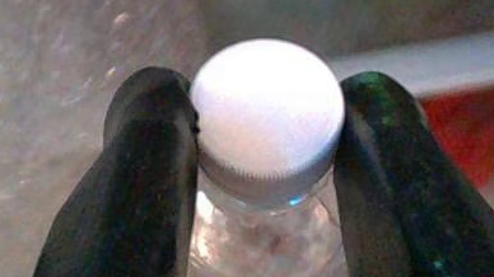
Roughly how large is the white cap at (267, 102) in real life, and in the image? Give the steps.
True size ≈ 3.0 cm
Endpoints: (258, 39), (282, 201)
Size in pixels = √((282 - 258)² + (201 - 39)²) = 164 px
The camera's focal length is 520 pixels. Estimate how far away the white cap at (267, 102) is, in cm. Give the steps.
Distance = focal length × true size / size in pixels = 520 × 3.0 / 164 = 9.5 cm
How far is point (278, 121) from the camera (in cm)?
8.9
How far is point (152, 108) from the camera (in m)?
0.09
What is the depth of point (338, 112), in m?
0.09
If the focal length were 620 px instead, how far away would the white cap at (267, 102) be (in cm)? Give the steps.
Distance = focal length × true size / size in pixels = 620 × 3.0 / 164 = 11.3 cm
